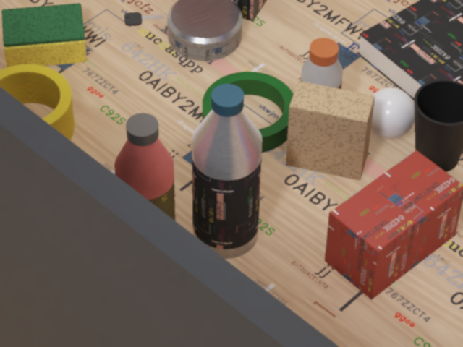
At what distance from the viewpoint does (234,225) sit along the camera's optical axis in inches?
56.78

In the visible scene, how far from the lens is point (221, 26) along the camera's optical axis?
65.22 inches

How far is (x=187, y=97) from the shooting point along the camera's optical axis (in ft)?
5.348

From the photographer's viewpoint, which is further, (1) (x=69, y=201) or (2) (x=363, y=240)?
(2) (x=363, y=240)

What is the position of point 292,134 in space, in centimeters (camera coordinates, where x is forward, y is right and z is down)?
(152.7, 6.3, -4.0)

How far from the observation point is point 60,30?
5.387 ft

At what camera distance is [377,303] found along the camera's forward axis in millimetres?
1445

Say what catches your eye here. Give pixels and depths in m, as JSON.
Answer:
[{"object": "sponge", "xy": [44, 35], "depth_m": 1.636}, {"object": "box", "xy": [329, 130], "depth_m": 1.508}]

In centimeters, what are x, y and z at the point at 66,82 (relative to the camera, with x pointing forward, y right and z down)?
(157.6, -17.6, -9.7)

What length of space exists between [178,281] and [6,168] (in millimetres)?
149

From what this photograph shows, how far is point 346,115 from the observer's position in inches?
58.67

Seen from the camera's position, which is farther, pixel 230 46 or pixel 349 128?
pixel 230 46

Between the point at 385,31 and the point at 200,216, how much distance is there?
356 millimetres

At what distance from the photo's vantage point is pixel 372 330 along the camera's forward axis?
1.424 meters

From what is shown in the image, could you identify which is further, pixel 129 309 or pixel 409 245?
pixel 409 245

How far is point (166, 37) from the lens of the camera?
5.561ft

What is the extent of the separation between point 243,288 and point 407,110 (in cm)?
80.3

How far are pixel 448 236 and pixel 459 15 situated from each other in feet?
1.017
